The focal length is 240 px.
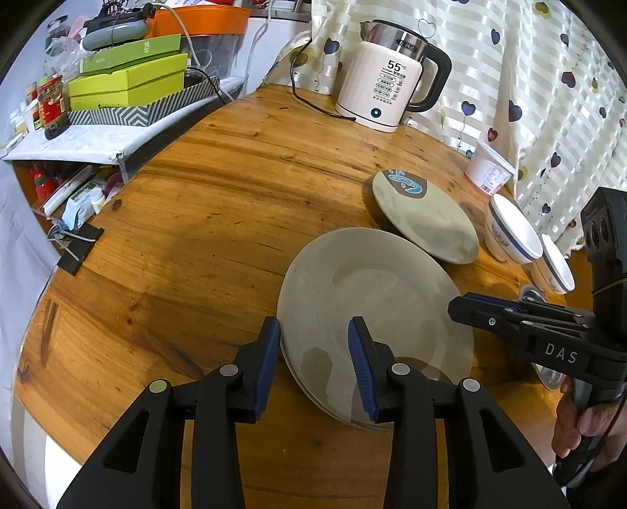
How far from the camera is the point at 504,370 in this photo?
168 mm

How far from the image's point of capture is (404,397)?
0.06 meters

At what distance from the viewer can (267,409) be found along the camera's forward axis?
0.391ft

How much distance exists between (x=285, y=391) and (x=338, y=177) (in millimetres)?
234

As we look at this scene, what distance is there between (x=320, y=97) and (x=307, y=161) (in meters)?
0.35

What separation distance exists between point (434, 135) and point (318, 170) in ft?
1.67

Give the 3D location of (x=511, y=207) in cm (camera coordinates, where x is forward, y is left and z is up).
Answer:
(26.9, -30.7, 8.4)

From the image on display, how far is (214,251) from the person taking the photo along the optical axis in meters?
0.17

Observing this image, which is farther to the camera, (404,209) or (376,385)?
(404,209)

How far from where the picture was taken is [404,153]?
386 mm

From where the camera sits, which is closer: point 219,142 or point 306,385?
point 306,385

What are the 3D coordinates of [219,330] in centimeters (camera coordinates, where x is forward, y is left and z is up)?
(14.1, 5.8, -4.3)

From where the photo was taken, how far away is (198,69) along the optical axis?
32.3cm

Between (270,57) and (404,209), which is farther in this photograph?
(270,57)

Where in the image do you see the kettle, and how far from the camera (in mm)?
(385, 74), 334 mm

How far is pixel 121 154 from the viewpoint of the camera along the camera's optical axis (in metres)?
0.23

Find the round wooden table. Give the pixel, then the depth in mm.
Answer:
(219, 219), 192 mm

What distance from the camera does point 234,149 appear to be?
259mm

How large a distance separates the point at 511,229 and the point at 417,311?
189 mm
